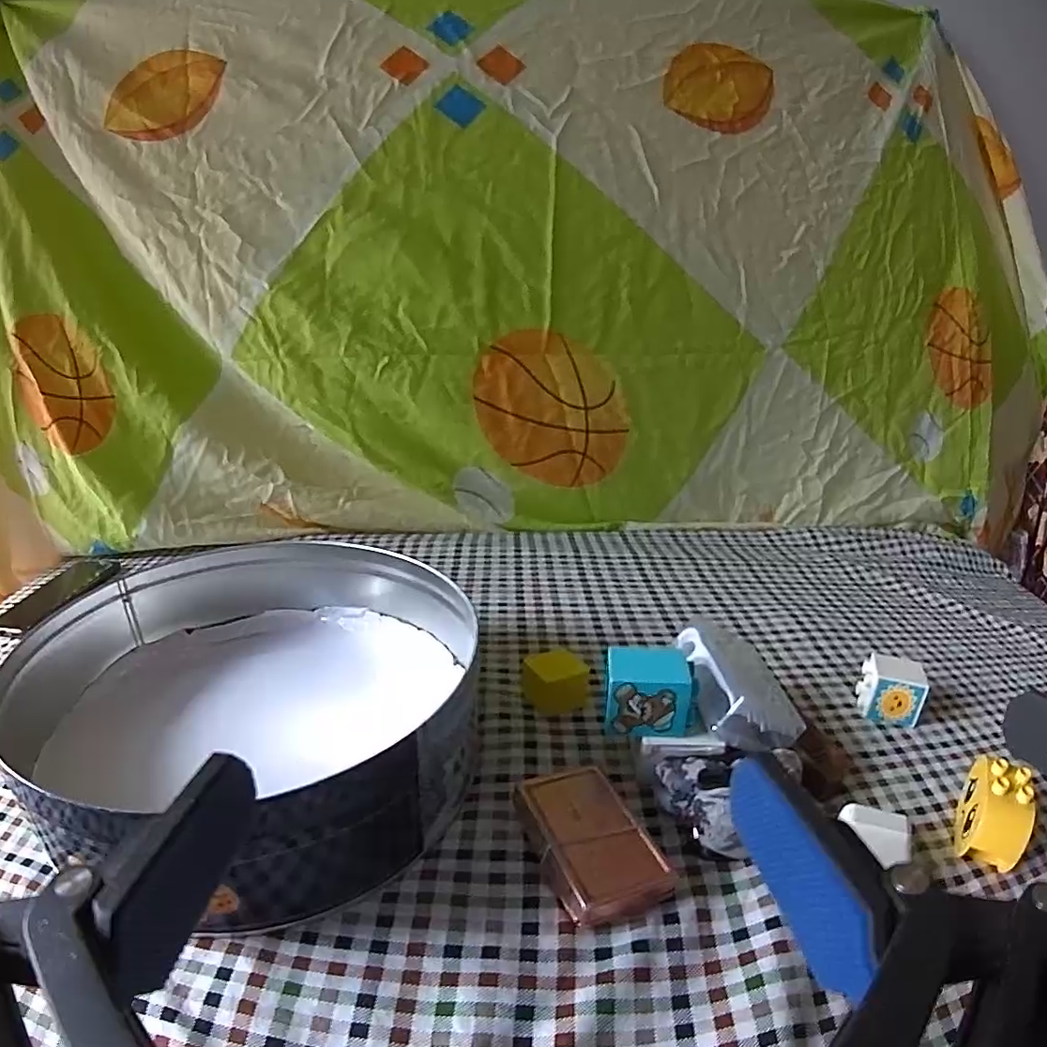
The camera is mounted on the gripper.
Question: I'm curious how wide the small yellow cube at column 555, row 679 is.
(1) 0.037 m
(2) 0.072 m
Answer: 1

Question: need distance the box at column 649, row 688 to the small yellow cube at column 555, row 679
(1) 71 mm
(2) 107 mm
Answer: 1

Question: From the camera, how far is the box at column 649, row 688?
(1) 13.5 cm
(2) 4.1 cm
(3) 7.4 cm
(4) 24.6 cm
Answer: 4

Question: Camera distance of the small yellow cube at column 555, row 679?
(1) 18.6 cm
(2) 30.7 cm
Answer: 2

